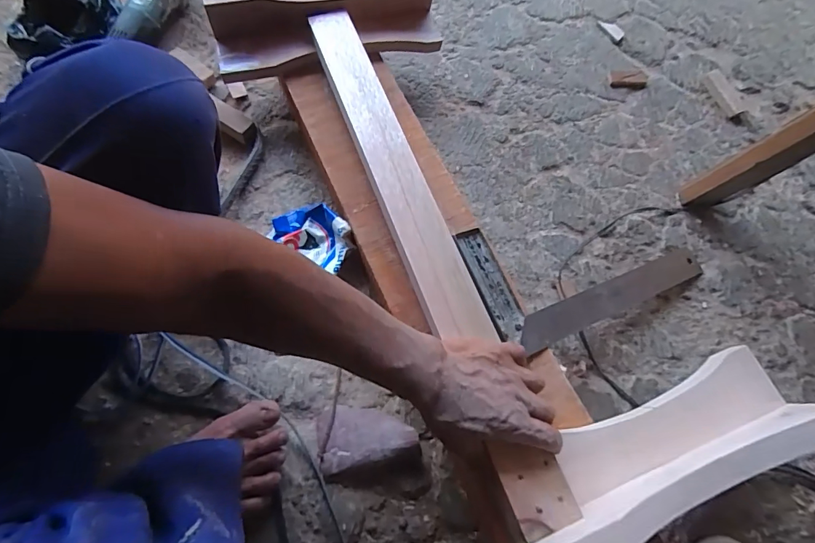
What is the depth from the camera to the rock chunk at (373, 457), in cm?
49.9
